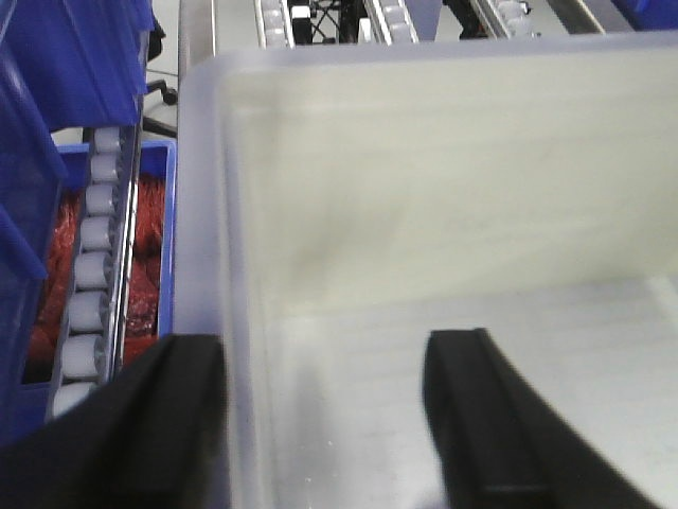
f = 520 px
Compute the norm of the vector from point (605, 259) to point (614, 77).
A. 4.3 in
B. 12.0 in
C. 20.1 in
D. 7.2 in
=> D
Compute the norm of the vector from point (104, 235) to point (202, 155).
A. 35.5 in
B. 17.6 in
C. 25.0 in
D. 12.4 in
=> D
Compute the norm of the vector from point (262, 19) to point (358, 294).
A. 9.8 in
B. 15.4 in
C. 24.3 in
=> B
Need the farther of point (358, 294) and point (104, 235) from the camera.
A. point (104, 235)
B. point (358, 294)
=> A
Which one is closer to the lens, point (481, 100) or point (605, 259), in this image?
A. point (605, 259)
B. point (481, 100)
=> B
